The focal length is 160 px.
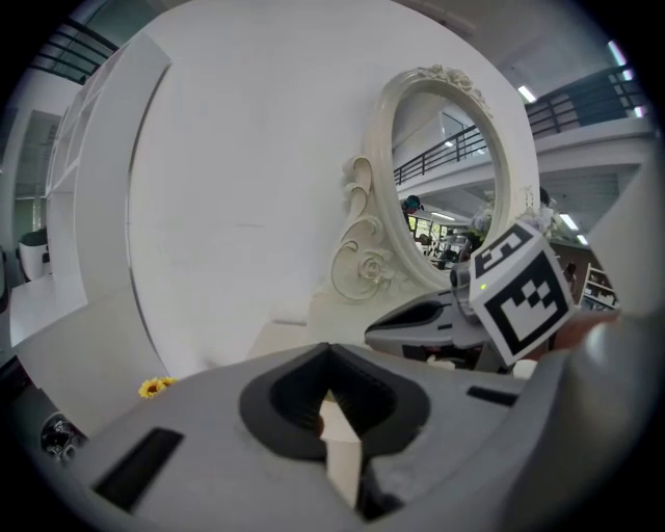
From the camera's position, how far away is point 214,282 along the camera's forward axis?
0.425m

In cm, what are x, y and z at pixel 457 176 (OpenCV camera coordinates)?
(270.5, -193.6, 253.0)

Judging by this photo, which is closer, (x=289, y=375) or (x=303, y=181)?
(x=289, y=375)

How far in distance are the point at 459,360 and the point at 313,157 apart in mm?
452

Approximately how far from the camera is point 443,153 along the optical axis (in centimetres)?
299.6

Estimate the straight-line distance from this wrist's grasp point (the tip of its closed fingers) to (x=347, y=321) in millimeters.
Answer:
188

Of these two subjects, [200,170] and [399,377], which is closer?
[399,377]

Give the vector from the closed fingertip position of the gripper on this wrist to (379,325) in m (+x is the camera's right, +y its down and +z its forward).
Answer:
(0.053, 0.020, 0.073)

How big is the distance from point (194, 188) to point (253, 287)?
35.7cm

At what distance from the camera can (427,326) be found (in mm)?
132

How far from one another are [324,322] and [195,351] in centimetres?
64.5

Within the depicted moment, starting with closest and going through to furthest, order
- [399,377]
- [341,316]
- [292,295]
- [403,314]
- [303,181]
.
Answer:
[399,377] → [403,314] → [341,316] → [303,181] → [292,295]

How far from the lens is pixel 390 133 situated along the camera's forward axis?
264 mm

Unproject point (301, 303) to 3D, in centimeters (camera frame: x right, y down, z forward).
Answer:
(-8.2, 10.6, 43.7)

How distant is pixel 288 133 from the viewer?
1.068 feet

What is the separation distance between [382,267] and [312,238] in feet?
0.614

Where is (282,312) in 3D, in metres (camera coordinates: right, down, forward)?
(-0.144, 0.135, 0.445)

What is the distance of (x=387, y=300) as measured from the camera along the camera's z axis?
0.364m

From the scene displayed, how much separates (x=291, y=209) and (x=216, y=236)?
0.238m

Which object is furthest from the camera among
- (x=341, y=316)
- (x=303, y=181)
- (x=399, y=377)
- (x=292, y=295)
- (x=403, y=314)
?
(x=292, y=295)

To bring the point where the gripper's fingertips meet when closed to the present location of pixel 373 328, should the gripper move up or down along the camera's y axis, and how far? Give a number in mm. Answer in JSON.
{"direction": "down", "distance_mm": 24}

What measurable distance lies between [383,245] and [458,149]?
14.769 ft

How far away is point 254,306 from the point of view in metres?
0.443

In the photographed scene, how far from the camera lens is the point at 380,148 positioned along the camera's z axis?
0.890 feet

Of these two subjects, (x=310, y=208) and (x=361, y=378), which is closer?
(x=361, y=378)

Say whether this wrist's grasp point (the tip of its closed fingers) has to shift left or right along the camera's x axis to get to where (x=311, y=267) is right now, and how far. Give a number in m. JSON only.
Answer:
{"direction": "left", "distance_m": 0.060}

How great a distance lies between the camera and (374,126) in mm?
260
